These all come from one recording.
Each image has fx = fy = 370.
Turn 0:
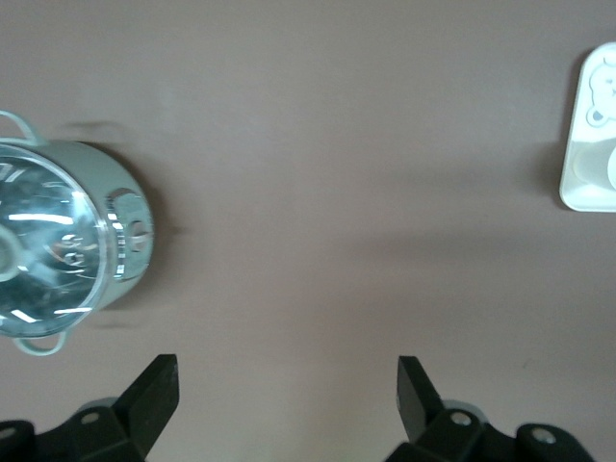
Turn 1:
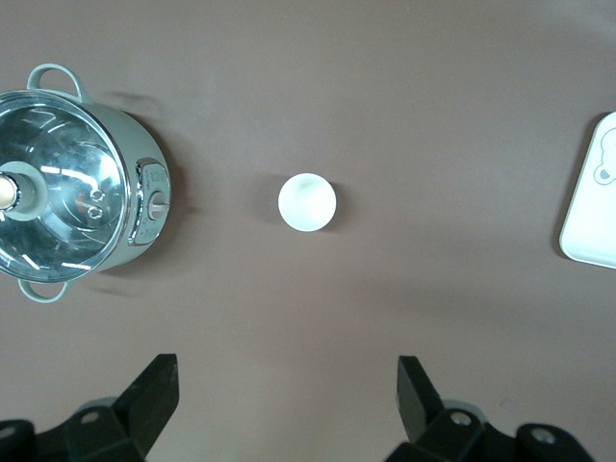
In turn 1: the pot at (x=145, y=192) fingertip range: 40.0 cm
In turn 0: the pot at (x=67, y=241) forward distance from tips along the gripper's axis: 32.1 cm
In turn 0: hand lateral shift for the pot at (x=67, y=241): Left 30.7 cm
